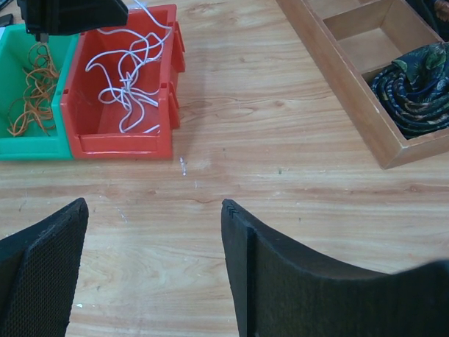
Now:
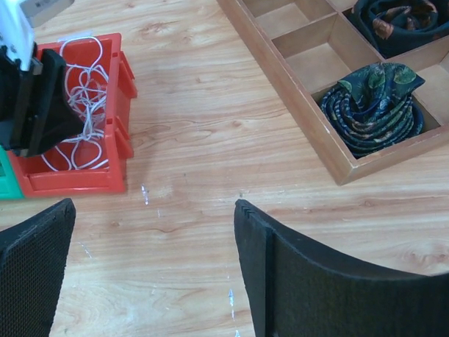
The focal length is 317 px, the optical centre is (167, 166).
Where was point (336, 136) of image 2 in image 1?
[386, 116]
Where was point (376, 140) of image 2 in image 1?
[430, 122]
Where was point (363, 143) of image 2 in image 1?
[415, 125]
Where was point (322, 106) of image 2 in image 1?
[373, 86]
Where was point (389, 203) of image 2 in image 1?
[436, 190]
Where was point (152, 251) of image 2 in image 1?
[187, 220]
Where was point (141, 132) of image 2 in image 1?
[183, 106]
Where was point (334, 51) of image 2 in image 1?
[387, 36]
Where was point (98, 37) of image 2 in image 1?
[152, 8]
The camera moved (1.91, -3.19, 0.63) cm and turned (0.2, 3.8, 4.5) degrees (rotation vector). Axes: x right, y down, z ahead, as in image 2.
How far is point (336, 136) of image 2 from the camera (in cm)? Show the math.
Same point in image 1: (386, 116)
Lens distortion: small
Without the rotation = (386, 116) rotated by (-0.2, -3.8, -4.5) degrees = (352, 104)
Parallax in y = 104 - 136 = -32 px
Pixels from centre = 104 - 166 = -62 px
Depth = (focal length * move down - pixels from centre * move ahead) / parallax = (317 * (-3.19) - (-62) * 0.63) / (-32) = (-1011.23 - (-39.06)) / (-32) = -972.17 / (-32) = 30.4 cm
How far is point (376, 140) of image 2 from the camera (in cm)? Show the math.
Same point in image 1: (430, 122)
Lens distortion: small
Without the rotation = (430, 122) rotated by (-0.2, -3.8, -4.5) degrees = (392, 107)
Parallax in y = 107 - 140 = -33 px
Pixels from centre = 107 - 166 = -59 px
Depth = (focal length * move down - pixels from centre * move ahead) / parallax = (317 * (-3.19) - (-59) * 0.63) / (-33) = (-1011.23 - (-37.17)) / (-33) = -974.06 / (-33) = 29.5 cm
